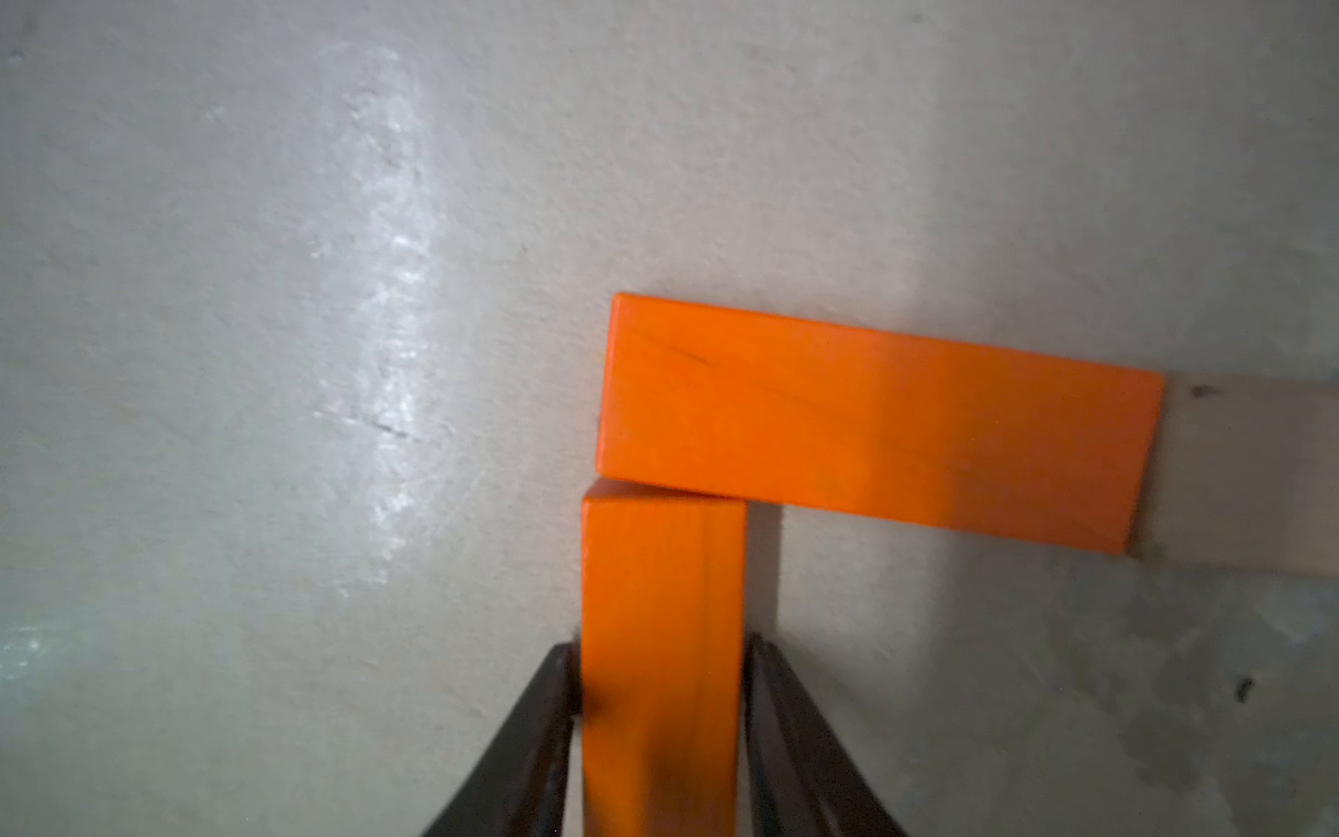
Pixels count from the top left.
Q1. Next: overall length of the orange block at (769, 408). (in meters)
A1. 0.087 meters.

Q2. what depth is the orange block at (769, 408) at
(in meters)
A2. 0.077 meters.

